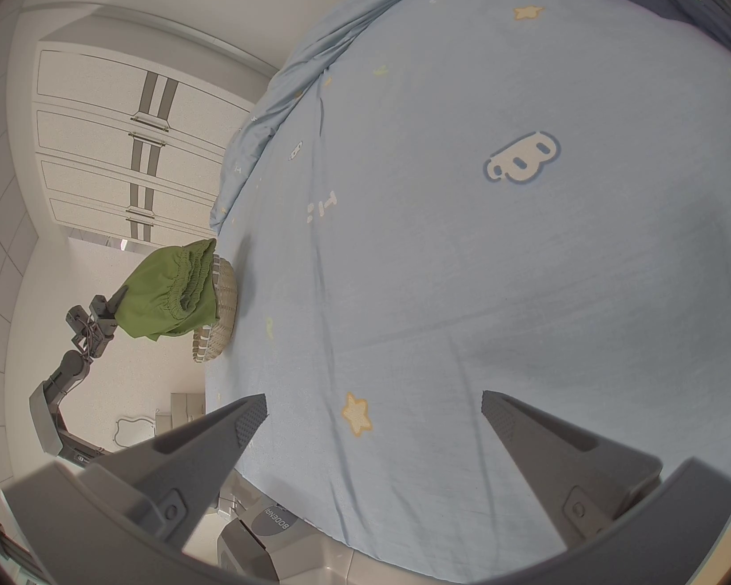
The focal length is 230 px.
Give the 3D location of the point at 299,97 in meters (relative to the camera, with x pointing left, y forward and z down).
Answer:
(0.196, 0.529, -0.567)

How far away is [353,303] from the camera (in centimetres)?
21.4

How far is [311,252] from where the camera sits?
28.4cm

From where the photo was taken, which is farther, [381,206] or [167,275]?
[167,275]

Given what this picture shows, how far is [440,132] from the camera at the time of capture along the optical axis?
0.563 feet

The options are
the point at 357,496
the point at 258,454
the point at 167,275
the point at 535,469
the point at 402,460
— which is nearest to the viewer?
the point at 535,469

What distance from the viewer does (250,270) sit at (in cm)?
46.1

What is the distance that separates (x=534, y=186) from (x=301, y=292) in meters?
0.262

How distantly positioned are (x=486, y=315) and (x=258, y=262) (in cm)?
42.4

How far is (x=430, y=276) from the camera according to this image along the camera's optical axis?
0.530 feet

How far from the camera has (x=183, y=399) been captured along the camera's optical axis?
7.577ft

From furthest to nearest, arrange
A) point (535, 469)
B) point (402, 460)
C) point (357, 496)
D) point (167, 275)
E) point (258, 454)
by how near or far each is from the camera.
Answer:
point (167, 275)
point (258, 454)
point (357, 496)
point (402, 460)
point (535, 469)

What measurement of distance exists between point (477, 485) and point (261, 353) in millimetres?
343

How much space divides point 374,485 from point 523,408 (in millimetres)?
160

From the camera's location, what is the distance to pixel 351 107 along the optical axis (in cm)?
29.4

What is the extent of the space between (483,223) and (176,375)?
3.415 metres

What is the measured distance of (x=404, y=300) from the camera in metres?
0.174

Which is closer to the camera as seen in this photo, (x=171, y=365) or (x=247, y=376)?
(x=247, y=376)

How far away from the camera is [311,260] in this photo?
281 mm

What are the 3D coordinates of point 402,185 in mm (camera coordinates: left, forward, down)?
(-33, 195, -97)

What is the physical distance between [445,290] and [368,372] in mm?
93

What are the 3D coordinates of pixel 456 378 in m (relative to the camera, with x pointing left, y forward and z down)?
(-0.057, 0.135, 0.054)

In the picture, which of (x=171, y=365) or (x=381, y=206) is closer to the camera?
(x=381, y=206)
